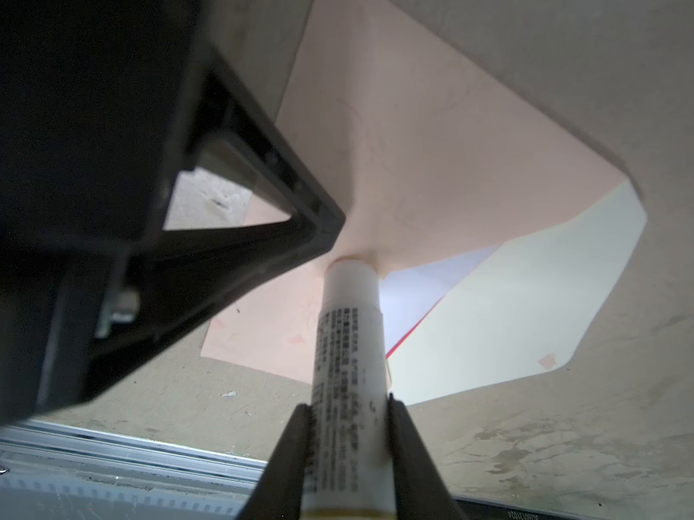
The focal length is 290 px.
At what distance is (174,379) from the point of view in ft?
0.562

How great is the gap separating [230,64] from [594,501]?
18.29 inches

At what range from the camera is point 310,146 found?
0.307 feet

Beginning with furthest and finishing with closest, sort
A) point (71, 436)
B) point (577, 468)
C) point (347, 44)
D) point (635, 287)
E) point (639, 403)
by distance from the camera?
point (577, 468), point (71, 436), point (639, 403), point (635, 287), point (347, 44)

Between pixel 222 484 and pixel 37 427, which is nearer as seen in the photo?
pixel 37 427

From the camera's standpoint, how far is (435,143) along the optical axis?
0.093 meters

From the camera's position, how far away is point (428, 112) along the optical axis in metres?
0.088

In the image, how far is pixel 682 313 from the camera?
0.141 m

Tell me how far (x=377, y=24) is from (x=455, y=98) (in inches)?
1.15

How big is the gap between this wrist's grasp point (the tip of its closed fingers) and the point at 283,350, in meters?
0.068

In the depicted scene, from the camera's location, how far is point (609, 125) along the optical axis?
0.091 meters

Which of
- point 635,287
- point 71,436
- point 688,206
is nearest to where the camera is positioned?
point 688,206

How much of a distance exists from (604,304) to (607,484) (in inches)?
10.15

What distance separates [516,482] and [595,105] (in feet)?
1.016

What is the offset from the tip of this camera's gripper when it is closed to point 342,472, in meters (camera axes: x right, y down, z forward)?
(-0.001, -0.005, -0.029)

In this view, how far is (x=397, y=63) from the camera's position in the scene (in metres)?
0.081

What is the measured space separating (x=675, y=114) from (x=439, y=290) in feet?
0.299

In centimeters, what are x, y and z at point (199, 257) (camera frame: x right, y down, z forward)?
(-4.0, -0.1, 8.0)

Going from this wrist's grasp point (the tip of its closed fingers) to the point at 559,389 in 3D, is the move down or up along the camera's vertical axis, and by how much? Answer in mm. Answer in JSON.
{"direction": "down", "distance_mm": 25}

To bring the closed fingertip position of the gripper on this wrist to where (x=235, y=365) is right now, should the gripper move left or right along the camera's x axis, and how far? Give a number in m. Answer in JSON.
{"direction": "left", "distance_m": 0.061}

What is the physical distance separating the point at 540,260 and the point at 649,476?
1.003 ft

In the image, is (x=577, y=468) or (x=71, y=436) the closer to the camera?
(x=71, y=436)

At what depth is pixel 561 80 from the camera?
0.275ft

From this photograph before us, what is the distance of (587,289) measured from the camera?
131mm

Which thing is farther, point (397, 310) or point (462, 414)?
point (462, 414)

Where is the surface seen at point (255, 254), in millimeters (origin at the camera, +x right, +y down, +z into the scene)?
(-27, -2, 87)

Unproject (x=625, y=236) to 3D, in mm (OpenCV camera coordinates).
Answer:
(110, -9, 115)
